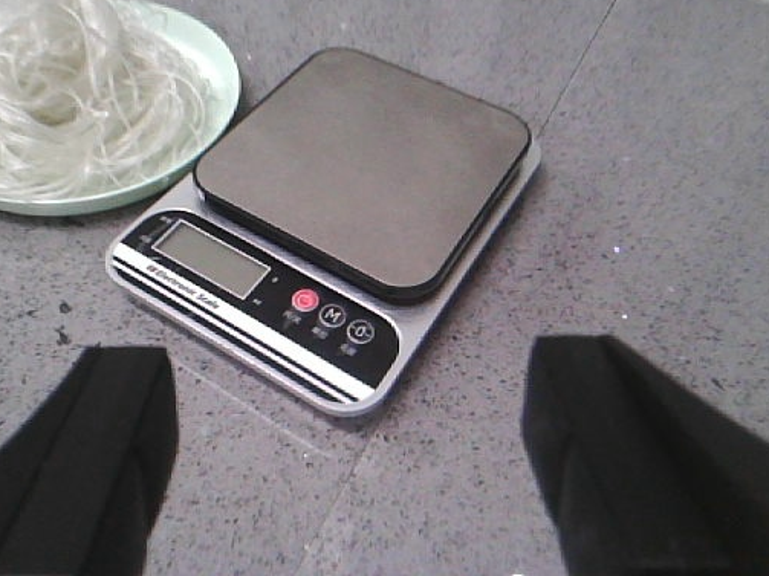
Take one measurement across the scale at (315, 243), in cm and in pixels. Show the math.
Physical span ≈ 14.4 cm
Opposite edges: (222, 138), (455, 292)
Apparent span = √((455 - 222)² + (292 - 138)²) = 279 px
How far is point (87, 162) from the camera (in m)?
0.391
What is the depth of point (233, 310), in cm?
33.7
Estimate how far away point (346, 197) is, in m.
0.370
